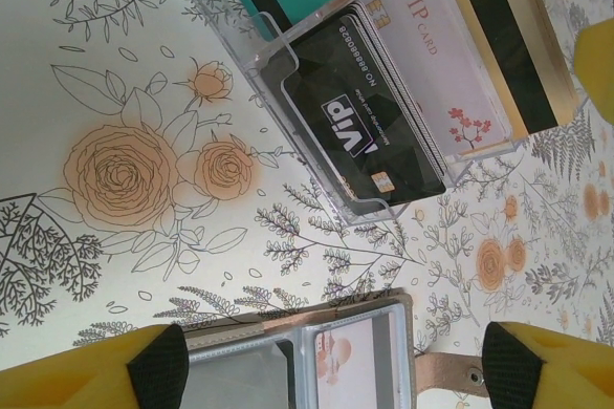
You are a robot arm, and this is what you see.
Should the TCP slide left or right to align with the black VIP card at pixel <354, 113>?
Right.
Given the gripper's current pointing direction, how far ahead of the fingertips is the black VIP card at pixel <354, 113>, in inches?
Estimated 4.4in.
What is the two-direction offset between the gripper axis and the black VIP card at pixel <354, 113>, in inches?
It's 0.4in right and 0.9in up.
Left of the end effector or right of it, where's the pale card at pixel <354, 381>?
That's right.
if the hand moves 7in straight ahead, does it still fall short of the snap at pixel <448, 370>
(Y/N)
N.
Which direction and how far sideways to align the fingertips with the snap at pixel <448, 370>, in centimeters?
For the snap at pixel <448, 370>: 7.2cm right.
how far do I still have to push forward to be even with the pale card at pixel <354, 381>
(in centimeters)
7.3cm or so.
